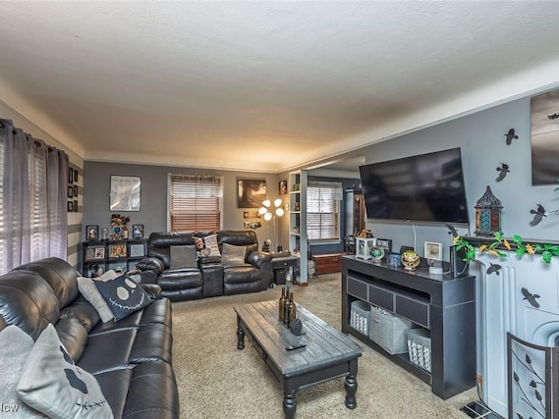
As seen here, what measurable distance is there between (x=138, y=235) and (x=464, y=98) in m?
5.35

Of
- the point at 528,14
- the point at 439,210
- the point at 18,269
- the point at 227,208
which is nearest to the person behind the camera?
the point at 528,14

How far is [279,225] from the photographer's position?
21.1 feet

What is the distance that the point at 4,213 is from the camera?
7.18 ft

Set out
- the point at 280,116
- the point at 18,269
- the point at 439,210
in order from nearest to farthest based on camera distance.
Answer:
the point at 18,269 → the point at 439,210 → the point at 280,116

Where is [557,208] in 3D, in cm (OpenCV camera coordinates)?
(194, -1, 194)

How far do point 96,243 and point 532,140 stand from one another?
18.9 feet

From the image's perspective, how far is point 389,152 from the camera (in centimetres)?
331

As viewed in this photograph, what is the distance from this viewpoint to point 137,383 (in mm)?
1502

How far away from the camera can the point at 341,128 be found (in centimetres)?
351

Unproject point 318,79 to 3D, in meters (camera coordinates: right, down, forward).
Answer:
(0.32, -1.04, 2.22)

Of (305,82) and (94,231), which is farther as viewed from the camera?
(94,231)

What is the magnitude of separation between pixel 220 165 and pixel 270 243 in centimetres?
202

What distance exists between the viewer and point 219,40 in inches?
66.6

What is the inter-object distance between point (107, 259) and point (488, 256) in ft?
17.2

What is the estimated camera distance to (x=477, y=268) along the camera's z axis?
7.52ft

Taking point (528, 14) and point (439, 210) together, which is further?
point (439, 210)

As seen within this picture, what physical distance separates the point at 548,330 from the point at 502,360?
1.32ft

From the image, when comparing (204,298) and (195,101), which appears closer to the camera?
(195,101)

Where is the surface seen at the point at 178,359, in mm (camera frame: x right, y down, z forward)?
(-944, 1401, 2565)

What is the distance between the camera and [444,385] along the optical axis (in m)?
2.06

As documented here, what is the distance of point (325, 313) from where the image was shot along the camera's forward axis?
3840mm

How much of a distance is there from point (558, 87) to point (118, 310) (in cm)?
381
